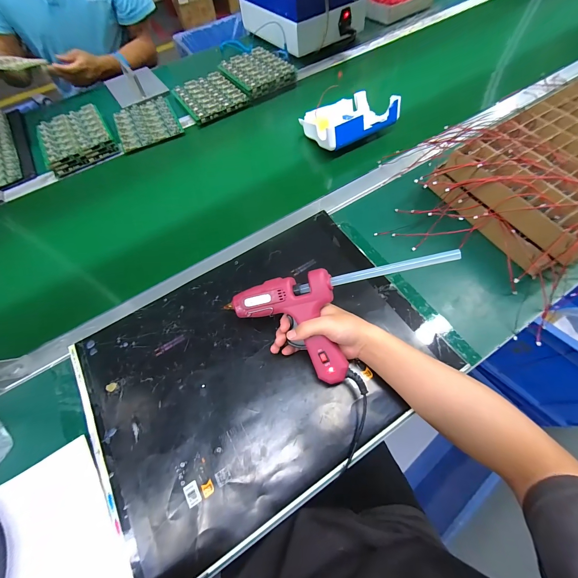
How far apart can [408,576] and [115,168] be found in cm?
105.8

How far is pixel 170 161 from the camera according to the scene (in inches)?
35.18

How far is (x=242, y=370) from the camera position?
1.297ft

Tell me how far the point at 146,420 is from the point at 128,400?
0.136ft

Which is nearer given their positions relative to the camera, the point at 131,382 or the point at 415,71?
the point at 131,382

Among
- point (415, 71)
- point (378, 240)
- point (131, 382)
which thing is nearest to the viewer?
point (131, 382)

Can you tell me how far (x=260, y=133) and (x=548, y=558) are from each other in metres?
1.161

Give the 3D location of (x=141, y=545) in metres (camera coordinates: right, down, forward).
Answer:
(-0.172, 0.299, 0.311)

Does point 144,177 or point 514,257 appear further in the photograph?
point 144,177

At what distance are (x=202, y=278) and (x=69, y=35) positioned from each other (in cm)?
97.8

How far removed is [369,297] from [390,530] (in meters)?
0.333

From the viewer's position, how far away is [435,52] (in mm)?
1095

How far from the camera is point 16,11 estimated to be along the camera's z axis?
752mm

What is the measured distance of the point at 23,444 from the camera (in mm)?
368

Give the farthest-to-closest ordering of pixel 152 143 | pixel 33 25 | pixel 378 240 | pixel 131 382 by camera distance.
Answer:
pixel 33 25 > pixel 152 143 > pixel 378 240 > pixel 131 382

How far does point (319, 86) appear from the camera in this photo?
0.901m

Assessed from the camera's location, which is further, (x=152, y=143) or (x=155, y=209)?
(x=155, y=209)

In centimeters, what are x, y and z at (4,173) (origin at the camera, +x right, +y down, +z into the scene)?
(-66.0, -26.8, 61.9)

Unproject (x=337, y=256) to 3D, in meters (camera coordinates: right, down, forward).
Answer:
(0.087, -0.059, 0.479)

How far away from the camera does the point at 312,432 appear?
1.169ft

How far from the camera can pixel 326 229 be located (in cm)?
50.1

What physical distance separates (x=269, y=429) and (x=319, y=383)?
9.2 centimetres

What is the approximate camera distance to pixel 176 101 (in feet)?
2.341
